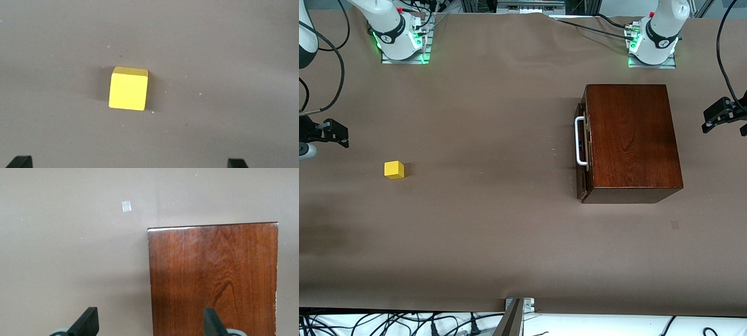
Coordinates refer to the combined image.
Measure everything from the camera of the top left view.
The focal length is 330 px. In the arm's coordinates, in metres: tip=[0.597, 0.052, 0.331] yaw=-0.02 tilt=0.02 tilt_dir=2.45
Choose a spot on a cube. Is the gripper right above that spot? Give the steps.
Cube: at (129, 88)
Spot straight below the gripper: (149, 63)
Gap right in the picture ≈ -0.026 m
Gap up in the picture ≈ -0.028 m
Picture right, in the arm's axes = (cos(yaw), sin(yaw)) = (cos(-0.02), sin(-0.02)) = (1.000, -0.020)
Picture up, in the arm's axes = (-sin(yaw), cos(yaw)) = (0.020, 1.000)
Move = gap right · picture right + gap up · picture up = -0.026 · (1.000, -0.020) + (-0.028) · (0.020, 1.000) = (-0.027, -0.027) m
New position = tip + move = (0.597, 0.052) + (-0.027, -0.027) = (0.570, 0.025) m
Distance to move = √((-0.027)² + (-0.027)²) = 0.038 m
Lined up (within 0.02 m)? 0.038 ≥ 0.02, so no
